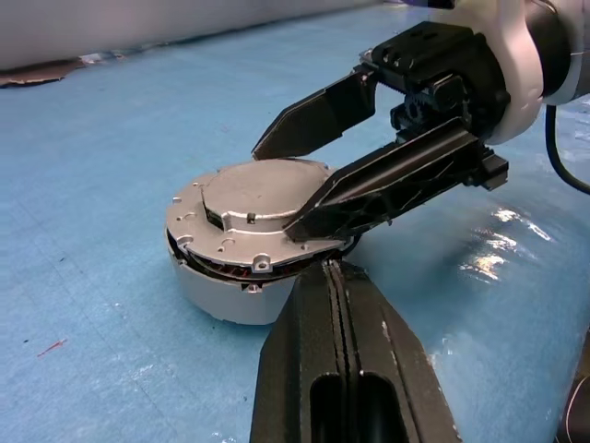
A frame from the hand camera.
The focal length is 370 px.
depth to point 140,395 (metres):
0.144
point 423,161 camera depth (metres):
0.127
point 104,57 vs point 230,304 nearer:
point 230,304
